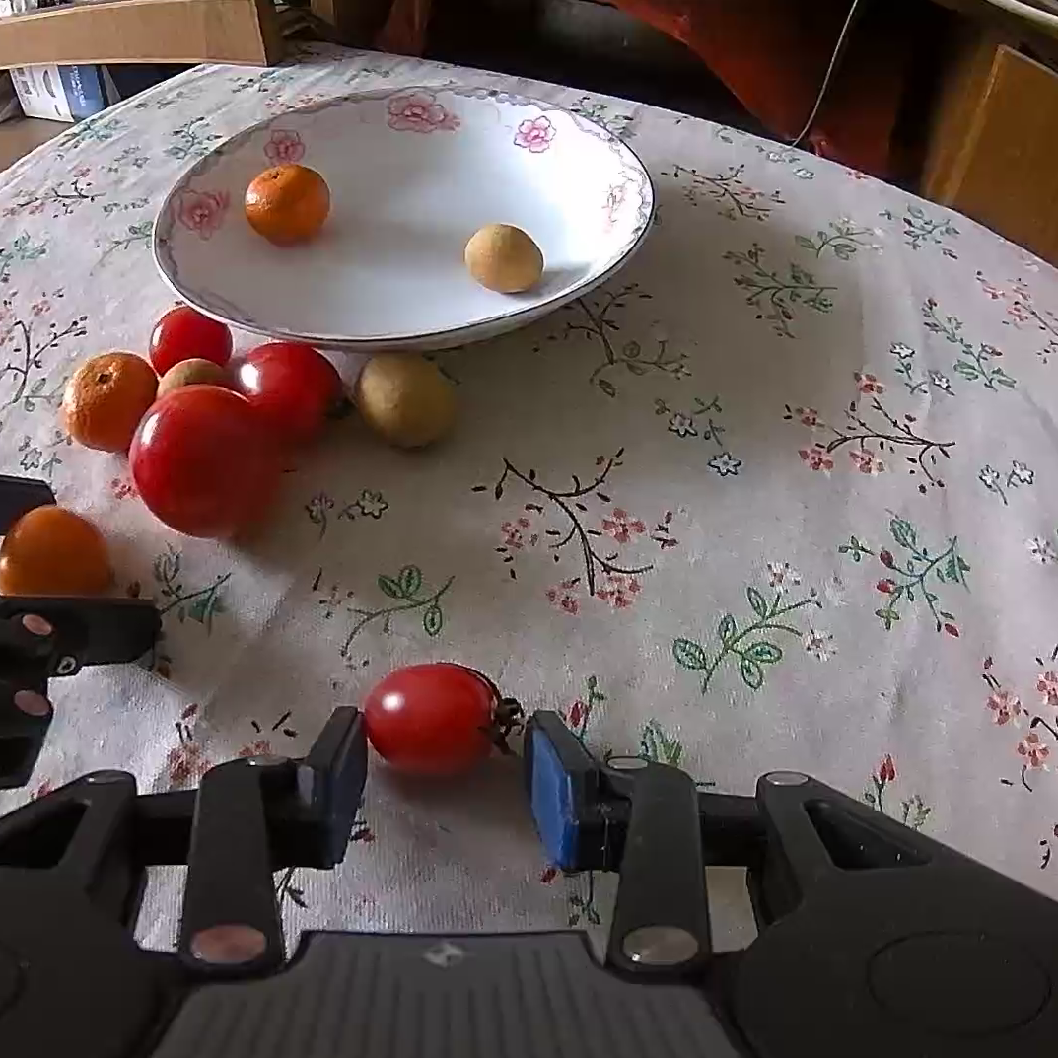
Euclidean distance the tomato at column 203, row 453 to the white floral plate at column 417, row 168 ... 181 millimetres.
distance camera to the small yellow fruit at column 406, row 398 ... 194 millimetres.
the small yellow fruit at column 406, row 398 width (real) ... 27 millimetres.
